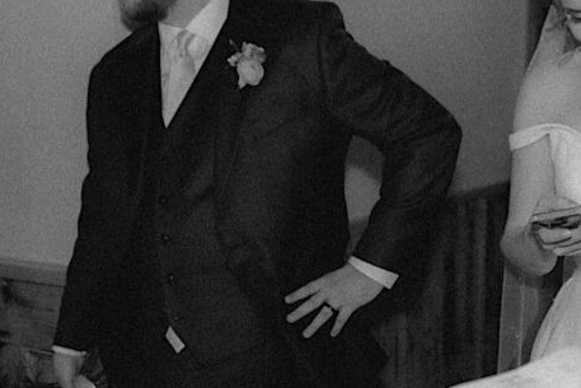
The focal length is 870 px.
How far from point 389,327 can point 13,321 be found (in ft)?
3.98

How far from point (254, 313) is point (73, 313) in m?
0.46

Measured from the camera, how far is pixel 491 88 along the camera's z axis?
12.8ft

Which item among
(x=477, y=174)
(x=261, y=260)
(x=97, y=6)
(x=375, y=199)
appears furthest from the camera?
(x=477, y=174)

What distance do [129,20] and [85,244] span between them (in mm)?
505

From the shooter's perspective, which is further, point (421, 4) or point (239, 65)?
point (421, 4)

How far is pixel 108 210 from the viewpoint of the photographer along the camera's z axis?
6.08 ft

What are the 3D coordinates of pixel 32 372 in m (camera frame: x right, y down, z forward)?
(-0.70, 0.48, 2.31)

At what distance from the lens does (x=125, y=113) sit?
188 cm

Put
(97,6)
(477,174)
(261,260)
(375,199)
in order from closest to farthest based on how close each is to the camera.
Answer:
1. (261,260)
2. (97,6)
3. (375,199)
4. (477,174)

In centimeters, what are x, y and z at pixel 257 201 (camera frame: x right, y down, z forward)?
(-7, 2, 175)

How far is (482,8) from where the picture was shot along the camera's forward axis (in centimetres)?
382

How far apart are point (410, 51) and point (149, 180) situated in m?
1.67

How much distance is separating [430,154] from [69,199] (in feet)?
3.72

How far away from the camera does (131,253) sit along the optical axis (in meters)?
1.83

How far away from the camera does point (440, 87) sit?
3.47 m

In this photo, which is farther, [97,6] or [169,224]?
[97,6]

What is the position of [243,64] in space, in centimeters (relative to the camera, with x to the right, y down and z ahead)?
(-10, -26, 179)

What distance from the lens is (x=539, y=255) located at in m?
1.75

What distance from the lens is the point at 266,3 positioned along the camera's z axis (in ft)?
6.23

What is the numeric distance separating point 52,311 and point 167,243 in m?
0.68

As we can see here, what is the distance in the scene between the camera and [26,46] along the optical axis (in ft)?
8.24

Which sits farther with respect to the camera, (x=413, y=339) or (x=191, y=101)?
(x=413, y=339)
